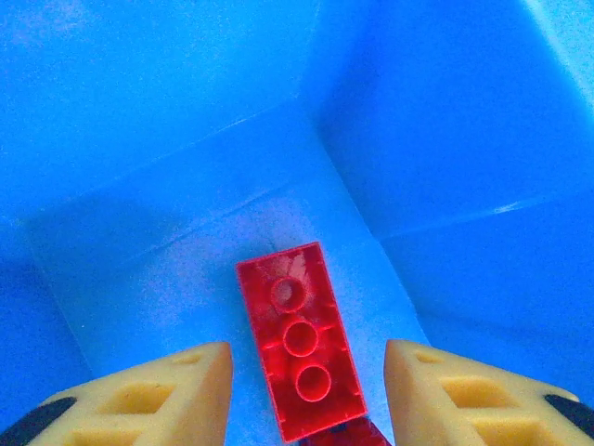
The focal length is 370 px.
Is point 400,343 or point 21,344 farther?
point 21,344

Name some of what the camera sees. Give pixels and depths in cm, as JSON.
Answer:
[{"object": "red brick", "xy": [302, 339], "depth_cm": 12.7}]

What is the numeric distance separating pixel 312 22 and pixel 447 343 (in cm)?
12.5

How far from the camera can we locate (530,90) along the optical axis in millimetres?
63

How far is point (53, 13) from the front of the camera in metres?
0.070

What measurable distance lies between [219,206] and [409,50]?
9.3cm

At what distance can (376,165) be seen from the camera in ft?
0.416

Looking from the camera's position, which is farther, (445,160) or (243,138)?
(243,138)

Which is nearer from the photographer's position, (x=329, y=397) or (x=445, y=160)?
(x=445, y=160)

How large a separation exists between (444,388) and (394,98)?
73 millimetres

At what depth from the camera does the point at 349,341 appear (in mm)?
151

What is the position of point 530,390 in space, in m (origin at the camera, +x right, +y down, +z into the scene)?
(0.040, 0.029, 0.063)

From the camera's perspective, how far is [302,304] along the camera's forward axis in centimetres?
12.8

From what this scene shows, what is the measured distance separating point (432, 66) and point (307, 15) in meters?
0.047

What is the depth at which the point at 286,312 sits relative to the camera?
13.0 cm

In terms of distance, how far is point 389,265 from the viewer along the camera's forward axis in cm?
15.6

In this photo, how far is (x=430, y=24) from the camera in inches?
3.00

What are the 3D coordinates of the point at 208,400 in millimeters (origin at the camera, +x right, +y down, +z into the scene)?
(-19, 36, 73)
